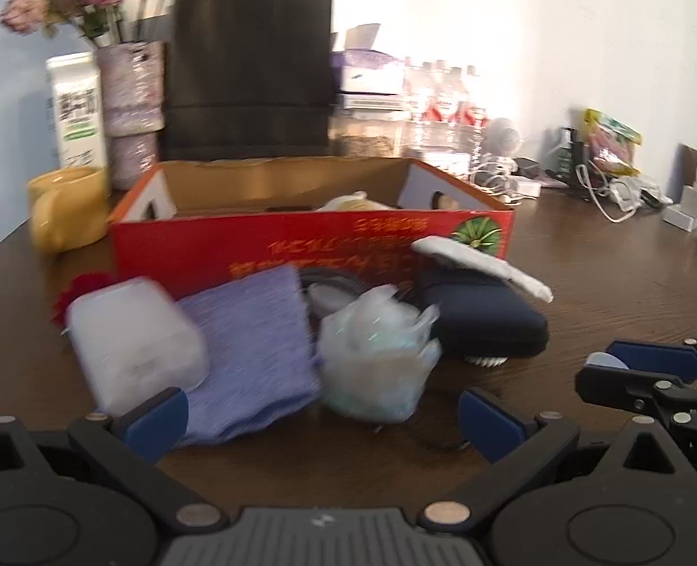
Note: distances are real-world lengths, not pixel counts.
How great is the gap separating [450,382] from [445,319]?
0.057m

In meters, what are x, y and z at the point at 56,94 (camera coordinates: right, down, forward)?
(-0.413, -0.272, 0.457)

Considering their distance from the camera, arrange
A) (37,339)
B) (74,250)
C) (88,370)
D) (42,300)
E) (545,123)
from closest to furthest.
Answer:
(88,370) < (37,339) < (42,300) < (74,250) < (545,123)

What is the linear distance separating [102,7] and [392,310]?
0.606 meters

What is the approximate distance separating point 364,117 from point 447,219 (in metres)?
0.367

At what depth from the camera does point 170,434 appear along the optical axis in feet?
0.370

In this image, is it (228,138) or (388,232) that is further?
(228,138)

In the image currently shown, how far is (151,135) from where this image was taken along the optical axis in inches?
23.62

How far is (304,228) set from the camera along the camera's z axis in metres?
0.305

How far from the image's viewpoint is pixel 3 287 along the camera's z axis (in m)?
0.315

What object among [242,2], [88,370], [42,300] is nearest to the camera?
[88,370]

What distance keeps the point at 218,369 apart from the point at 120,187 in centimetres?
53.4

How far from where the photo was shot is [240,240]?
0.974 feet

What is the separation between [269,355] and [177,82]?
533 mm

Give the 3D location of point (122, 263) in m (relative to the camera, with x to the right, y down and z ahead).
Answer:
(-0.165, -0.015, 0.280)

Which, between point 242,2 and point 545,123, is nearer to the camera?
point 242,2

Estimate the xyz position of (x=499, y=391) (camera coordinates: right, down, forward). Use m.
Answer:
(0.095, 0.067, 0.248)

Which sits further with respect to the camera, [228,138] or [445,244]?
[228,138]

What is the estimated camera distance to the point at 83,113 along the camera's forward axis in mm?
500

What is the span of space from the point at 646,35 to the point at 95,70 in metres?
1.261

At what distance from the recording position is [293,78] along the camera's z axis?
0.599 m

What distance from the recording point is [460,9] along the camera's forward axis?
0.694 metres

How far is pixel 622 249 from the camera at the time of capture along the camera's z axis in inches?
20.38
